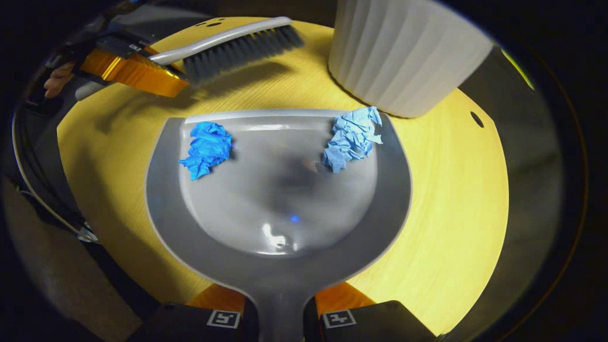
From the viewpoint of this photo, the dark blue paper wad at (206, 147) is 15 cm away.
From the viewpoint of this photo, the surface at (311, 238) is 14 cm away.
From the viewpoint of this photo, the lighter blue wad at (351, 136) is 16 cm away.
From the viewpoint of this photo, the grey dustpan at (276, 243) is 13 cm away.
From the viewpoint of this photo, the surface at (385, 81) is 17 cm away.
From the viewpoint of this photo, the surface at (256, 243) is 13 cm away.
